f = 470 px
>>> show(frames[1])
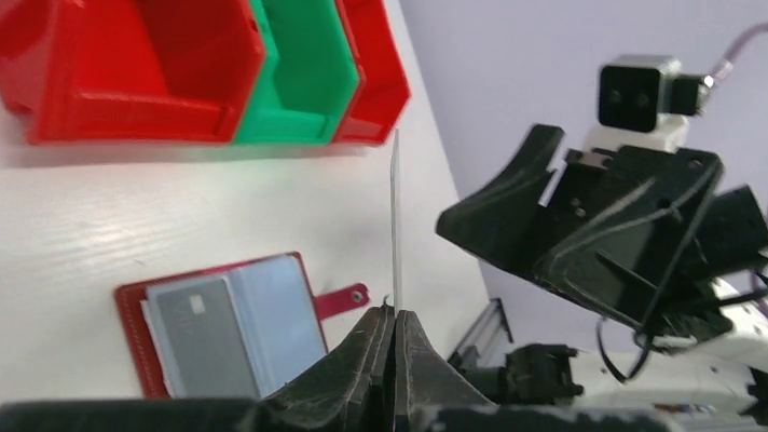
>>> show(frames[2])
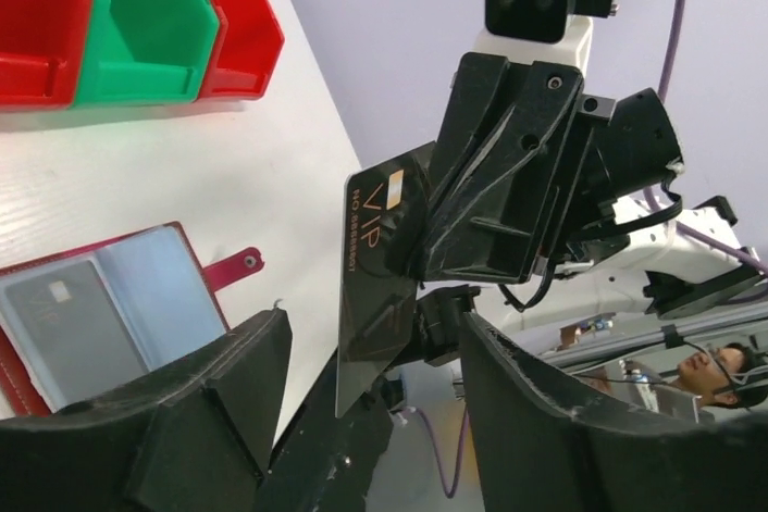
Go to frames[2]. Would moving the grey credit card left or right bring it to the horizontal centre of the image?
Right.
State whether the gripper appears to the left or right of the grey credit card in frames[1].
Right.
